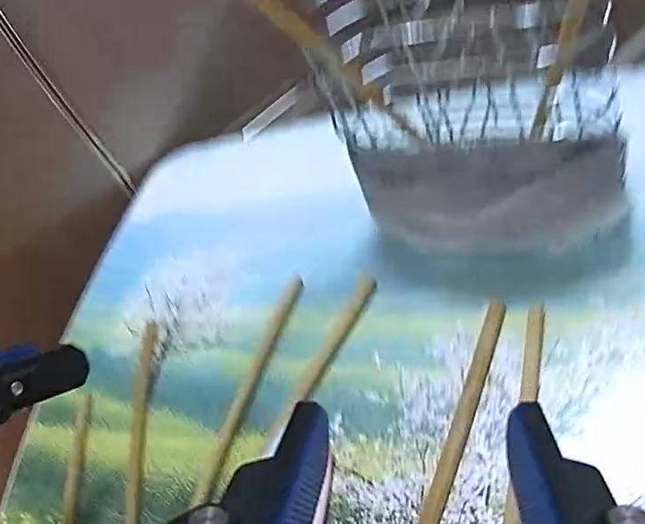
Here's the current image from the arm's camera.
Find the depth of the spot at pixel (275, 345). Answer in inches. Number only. 12.6
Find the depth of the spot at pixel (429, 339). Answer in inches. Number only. 10.8
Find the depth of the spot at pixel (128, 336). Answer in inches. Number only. 15.3
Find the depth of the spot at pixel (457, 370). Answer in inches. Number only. 10.1
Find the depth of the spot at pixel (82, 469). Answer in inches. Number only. 12.9
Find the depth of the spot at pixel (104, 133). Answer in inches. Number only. 19.6
